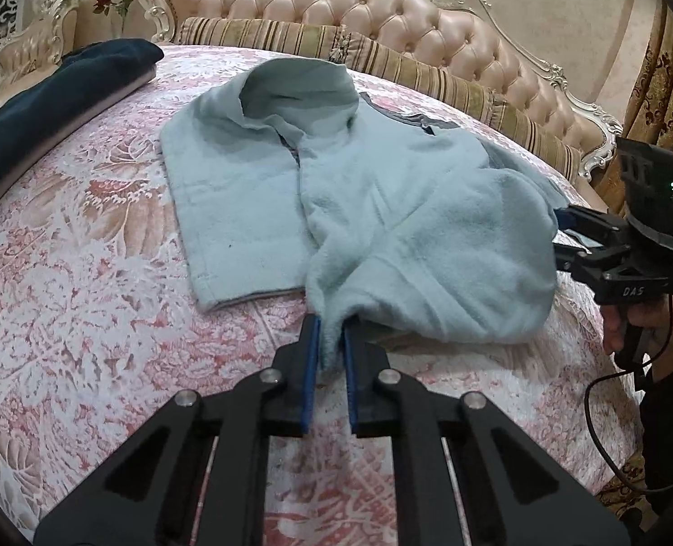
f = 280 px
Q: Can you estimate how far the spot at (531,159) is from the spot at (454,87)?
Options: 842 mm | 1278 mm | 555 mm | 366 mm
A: 366 mm
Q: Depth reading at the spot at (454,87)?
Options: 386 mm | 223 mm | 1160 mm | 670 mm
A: 670 mm
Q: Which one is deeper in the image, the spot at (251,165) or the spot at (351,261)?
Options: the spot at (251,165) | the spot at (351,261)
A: the spot at (251,165)
